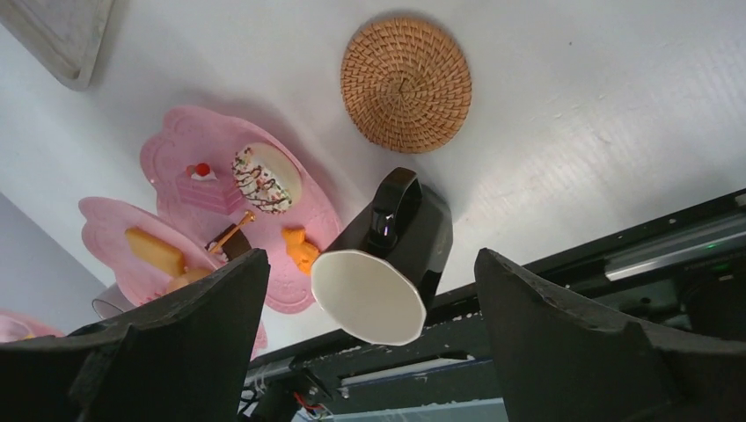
Prompt: Can you confirm the jaws are lined up with the round woven coaster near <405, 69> to within 1.7 inches? True or false?
Response: true

Prompt: Distance of the orange pastry near <303, 252> from the gripper fingertips?
Response: 10.4 inches

Prompt: How far into the scene is the round woven coaster, counting from the camera?
Response: 10.4 inches

